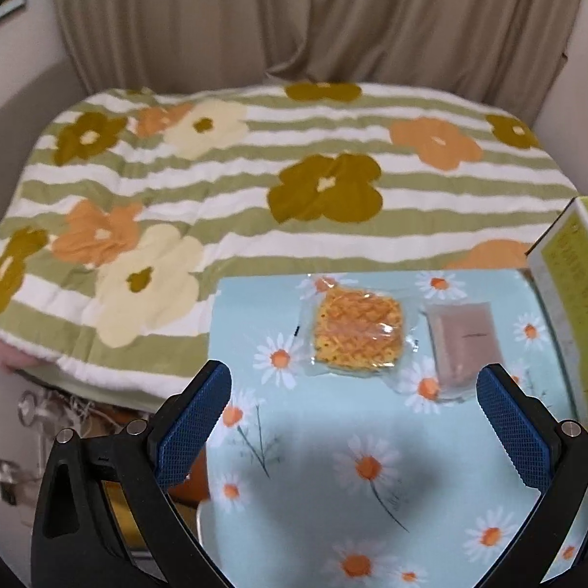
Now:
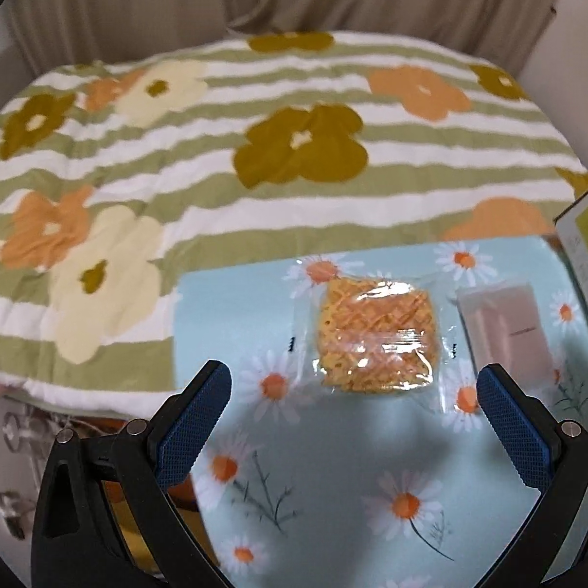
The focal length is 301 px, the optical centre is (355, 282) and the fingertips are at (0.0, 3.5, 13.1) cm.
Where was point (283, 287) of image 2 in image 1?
[295, 292]
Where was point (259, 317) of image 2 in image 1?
[276, 310]
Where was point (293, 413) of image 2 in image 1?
[290, 380]
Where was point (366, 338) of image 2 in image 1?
[348, 328]
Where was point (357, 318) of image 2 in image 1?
[343, 314]
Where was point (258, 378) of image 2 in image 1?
[268, 352]
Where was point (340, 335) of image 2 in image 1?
[330, 324]
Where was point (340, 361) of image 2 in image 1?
[328, 342]
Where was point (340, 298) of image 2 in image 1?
[333, 299]
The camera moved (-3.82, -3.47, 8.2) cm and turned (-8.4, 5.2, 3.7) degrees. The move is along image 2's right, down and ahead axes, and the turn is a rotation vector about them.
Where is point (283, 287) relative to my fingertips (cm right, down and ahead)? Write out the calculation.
Same point in image 1: (295, 292)
Lens distortion: small
Without the rotation = (295, 292) rotated by (8.4, -5.2, -3.7) degrees = (265, 252)
Parallax in y = 252 - 287 = -35 px
Pixels from centre = 252 - 282 = -30 px
Depth = (focal length * move down - pixels from centre * move ahead) / parallax = (301 * (-3.47) - (-30) * 8.2) / (-35) = (-1044.47 - (-246)) / (-35) = -798.47 / (-35) = 22.8 cm
Right of the camera: about -5.6 cm
Down from the camera: about 0.4 cm
From the fingertips = (right, down, depth) - fingertips = (-5.6, 0.4, 22.8) - (0.0, 3.5, 13.1) = (-5.6, -3.1, 9.7) cm
Would closing now pinch that exact spot? no
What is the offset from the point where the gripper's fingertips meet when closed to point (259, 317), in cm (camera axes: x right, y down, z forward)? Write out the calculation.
Same point in image 1: (276, 310)
Lens distortion: small
Without the rotation = (276, 310) rotated by (8.4, -5.2, -3.7) degrees = (247, 272)
Parallax in y = 272 - 317 = -45 px
Pixels from centre = 272 - 282 = -10 px
Depth = (focal length * move down - pixels from centre * move ahead) / parallax = (301 * (-3.47) - (-10) * 8.2) / (-45) = (-1044.47 - (-82)) / (-45) = -962.47 / (-45) = 21.4 cm
Right of the camera: about -7.1 cm
Down from the camera: about 2.6 cm
From the fingertips = (right, down, depth) - fingertips = (-7.1, 2.6, 21.4) - (0.0, 3.5, 13.1) = (-7.1, -0.9, 8.3) cm
Would closing now pinch that exact spot? no
